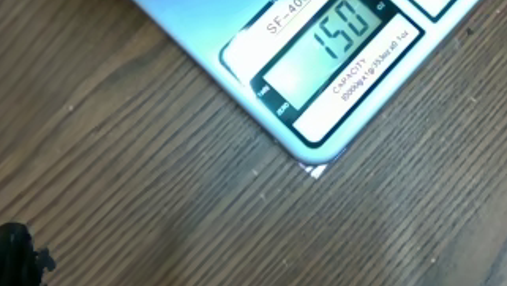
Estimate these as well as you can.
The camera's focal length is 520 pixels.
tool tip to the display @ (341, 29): 131 millimetres.
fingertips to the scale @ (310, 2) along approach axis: 135 millimetres.
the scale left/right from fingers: Right: 9 millimetres.
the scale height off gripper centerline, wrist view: Up: 4 millimetres.
